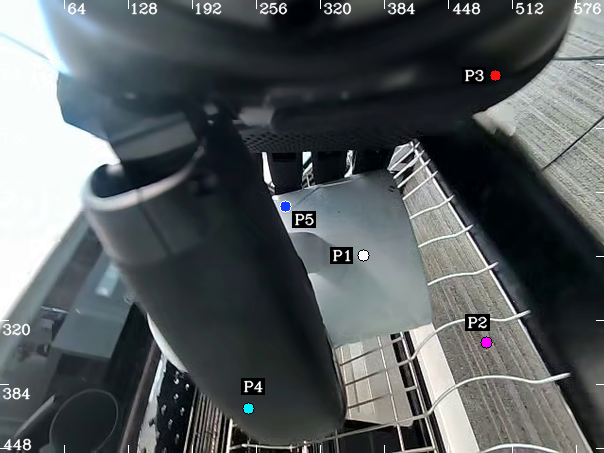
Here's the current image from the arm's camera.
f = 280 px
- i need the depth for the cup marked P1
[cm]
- 10.4 centimetres
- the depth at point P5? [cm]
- 11.8 centimetres
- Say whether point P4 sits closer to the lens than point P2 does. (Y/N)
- Y
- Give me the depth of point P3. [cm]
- 4.7 centimetres
